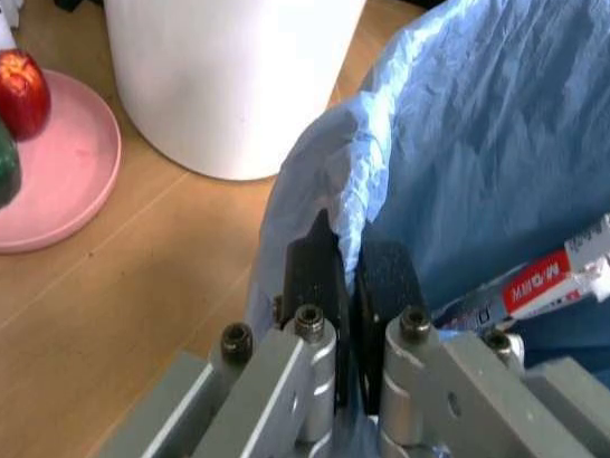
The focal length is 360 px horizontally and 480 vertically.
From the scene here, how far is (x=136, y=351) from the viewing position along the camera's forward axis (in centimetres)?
41.8

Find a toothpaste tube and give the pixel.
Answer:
(544, 282)

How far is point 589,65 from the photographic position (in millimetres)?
174

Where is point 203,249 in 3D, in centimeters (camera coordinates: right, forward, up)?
(-13.7, 49.5, -2.1)

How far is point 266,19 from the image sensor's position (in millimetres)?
382

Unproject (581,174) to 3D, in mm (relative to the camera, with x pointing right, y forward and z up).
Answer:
(162, 207, 24)

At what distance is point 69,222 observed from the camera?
43.3cm

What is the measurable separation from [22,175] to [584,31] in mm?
560

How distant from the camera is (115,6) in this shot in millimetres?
435

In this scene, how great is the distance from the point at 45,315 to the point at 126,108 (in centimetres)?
24.2

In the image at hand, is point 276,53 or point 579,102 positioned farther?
point 276,53

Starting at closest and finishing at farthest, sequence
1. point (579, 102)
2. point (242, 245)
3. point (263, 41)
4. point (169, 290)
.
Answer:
point (579, 102) → point (263, 41) → point (169, 290) → point (242, 245)

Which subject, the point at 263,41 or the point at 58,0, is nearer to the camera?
the point at 263,41

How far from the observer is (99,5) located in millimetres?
615

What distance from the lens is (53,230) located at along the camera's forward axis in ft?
1.398

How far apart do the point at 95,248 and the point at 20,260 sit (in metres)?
0.075

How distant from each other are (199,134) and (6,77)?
21.6 cm

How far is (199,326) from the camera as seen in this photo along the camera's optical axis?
450 millimetres
